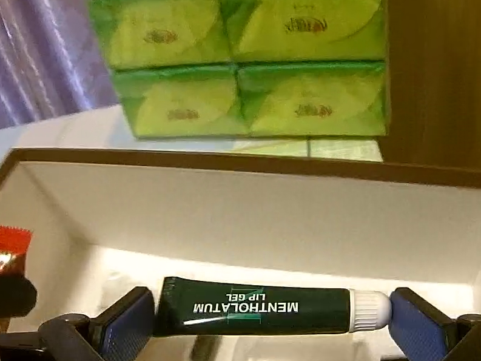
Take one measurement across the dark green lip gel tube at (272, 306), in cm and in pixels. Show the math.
Real size ≈ 1.5 cm
Edges: (272, 286), (272, 334)
Size in the image = 334 - 286 = 48 px
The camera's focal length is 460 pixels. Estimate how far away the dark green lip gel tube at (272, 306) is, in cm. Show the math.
Depth = focal length * real size / size in the image = 460 * 1.5 / 48 = 14.4 cm
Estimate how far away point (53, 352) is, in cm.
7.8
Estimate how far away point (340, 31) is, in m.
0.349
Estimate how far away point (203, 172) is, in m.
0.273
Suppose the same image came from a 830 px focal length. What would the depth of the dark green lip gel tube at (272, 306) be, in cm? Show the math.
Depth = focal length * real size / size in the image = 830 * 1.5 / 48 = 25.9 cm
